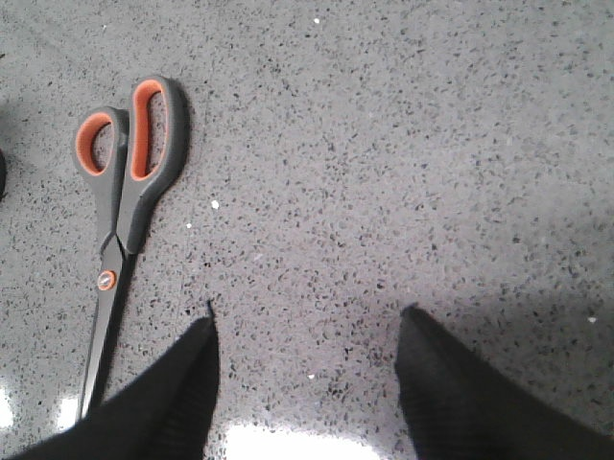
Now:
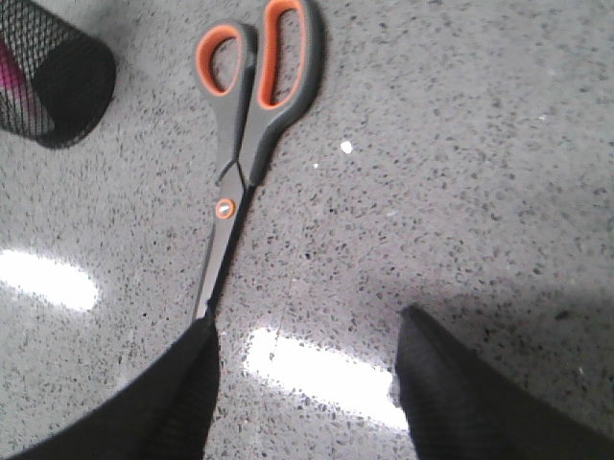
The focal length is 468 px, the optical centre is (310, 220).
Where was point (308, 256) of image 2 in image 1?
[188, 312]
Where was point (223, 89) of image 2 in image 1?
[101, 169]
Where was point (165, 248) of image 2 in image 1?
[57, 331]
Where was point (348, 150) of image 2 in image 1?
[216, 207]
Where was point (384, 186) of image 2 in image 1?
[249, 233]
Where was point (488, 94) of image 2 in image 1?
[324, 140]
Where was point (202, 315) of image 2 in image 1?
[90, 392]
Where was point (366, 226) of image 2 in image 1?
[236, 273]
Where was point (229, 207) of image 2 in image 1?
[110, 278]
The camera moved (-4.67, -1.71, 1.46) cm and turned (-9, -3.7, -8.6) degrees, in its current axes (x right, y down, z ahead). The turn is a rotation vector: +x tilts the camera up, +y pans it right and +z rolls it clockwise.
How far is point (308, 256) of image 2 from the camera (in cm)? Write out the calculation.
In image 1: (188, 312)
Lens distortion: small
Without the rotation = (188, 312) rotated by (9, 3.7, 8.6) degrees = (215, 220)
Parallax in x = 215 − 308 = -93 px
Pixels from centre = 215 − 310 = -95 px
Depth = (focal length × move right − pixels from centre × move ahead) ÷ parallax = (468 × (-4.67) − (-95) × 1.46) ÷ (-93) = (-2185.56 − (-138.7)) ÷ (-93) = -2046.86 ÷ (-93) = 22.0 cm
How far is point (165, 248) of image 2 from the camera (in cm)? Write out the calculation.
In image 1: (57, 331)
Lens distortion: small
Without the rotation = (57, 331) rotated by (9, 3.7, 8.6) degrees = (91, 219)
Parallax in x = 91 − 165 = -74 px
Pixels from centre = 91 − 310 = -219 px
Depth = (focal length × move right − pixels from centre × move ahead) ÷ parallax = (468 × (-4.67) − (-219) × 1.46) ÷ (-74) = (-2185.56 − (-319.74)) ÷ (-74) = -1865.82 ÷ (-74) = 25.2 cm
